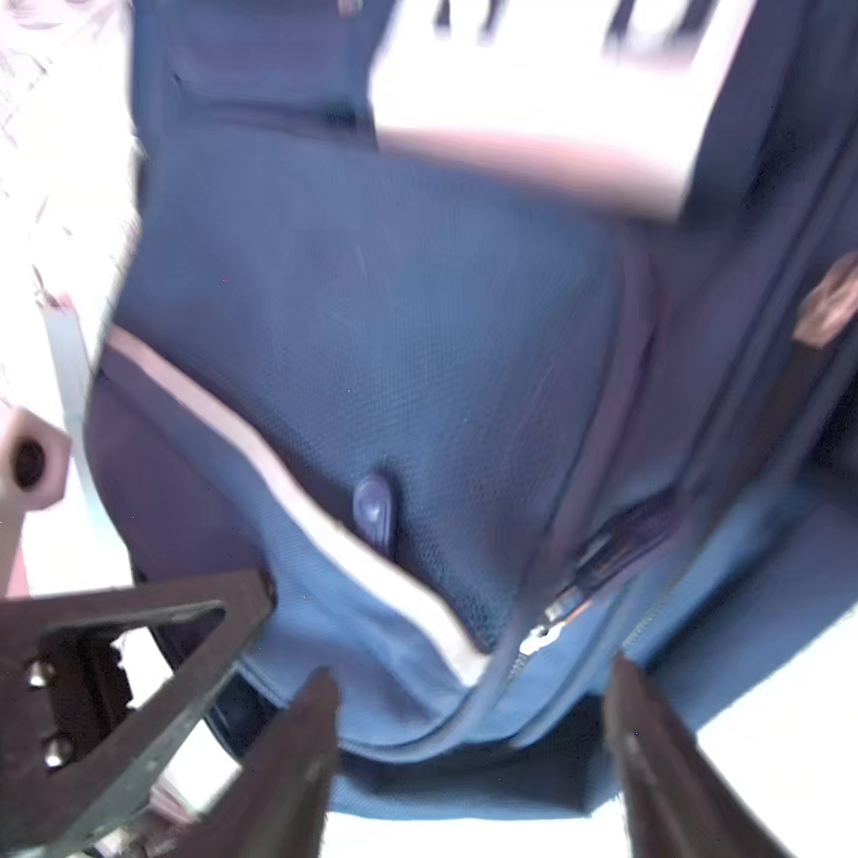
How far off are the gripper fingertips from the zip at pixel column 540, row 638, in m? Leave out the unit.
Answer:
0.028
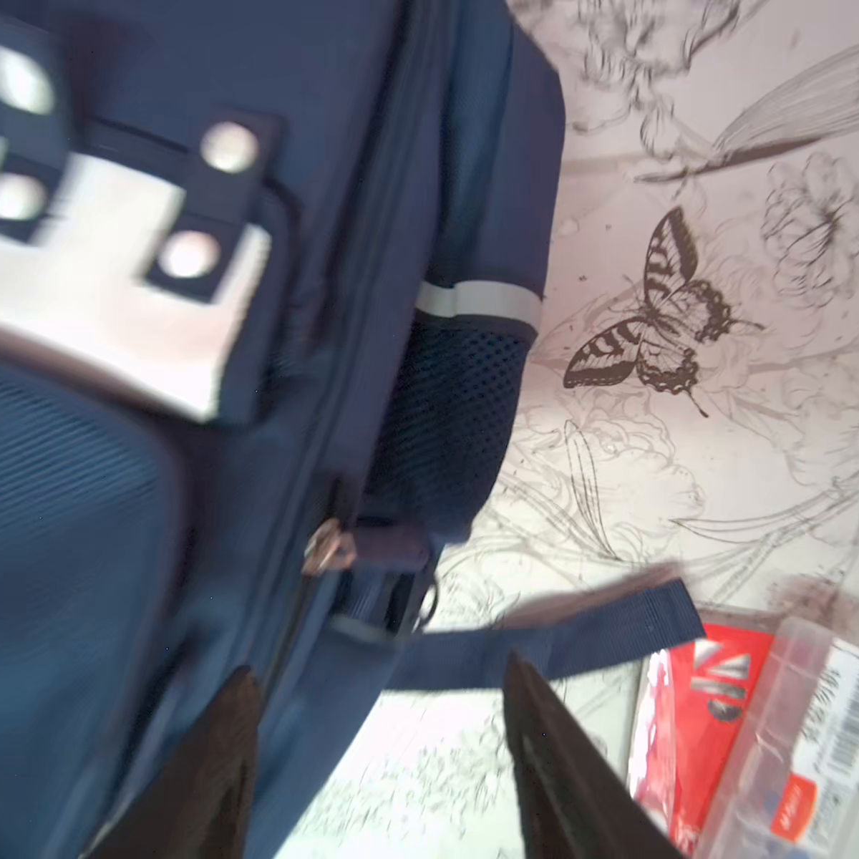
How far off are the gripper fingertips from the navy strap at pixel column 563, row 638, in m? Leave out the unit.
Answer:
0.149
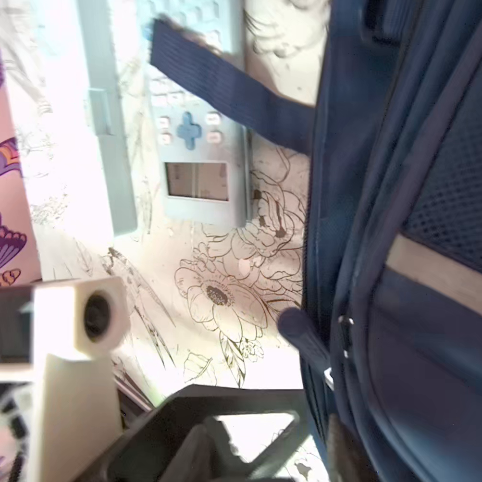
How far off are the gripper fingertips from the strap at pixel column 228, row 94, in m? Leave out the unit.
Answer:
0.170
